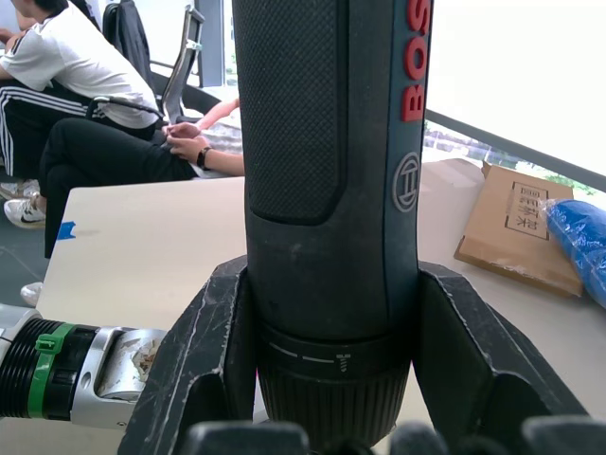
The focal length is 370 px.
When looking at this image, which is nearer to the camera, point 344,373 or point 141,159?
point 344,373

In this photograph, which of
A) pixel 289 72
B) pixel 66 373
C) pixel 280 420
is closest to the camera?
pixel 289 72

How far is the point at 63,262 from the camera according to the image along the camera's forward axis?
44.0 cm

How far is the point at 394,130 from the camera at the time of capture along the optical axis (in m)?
0.062

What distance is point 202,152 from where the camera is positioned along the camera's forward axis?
3.501 feet

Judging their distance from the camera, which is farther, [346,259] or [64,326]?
[64,326]

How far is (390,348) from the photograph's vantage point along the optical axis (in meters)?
0.077

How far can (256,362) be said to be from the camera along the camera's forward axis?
0.084 metres

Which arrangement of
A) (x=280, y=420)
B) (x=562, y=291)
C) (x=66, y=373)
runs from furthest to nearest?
(x=562, y=291) > (x=66, y=373) > (x=280, y=420)

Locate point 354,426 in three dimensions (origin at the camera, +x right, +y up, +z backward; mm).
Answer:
(12, -46, -83)

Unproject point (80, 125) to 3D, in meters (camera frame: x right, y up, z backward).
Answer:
(-0.685, 0.298, -1.140)

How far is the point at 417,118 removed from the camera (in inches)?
2.57

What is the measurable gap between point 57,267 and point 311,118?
0.473m

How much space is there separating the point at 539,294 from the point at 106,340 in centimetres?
49.8

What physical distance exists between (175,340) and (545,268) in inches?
21.03

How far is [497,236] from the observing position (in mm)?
536

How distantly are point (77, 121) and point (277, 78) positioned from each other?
1.324m

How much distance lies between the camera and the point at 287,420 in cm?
8.5

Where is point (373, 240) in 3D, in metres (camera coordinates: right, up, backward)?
(0.013, -0.003, -0.067)

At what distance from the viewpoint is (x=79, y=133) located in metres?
1.126

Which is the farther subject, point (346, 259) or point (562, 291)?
point (562, 291)
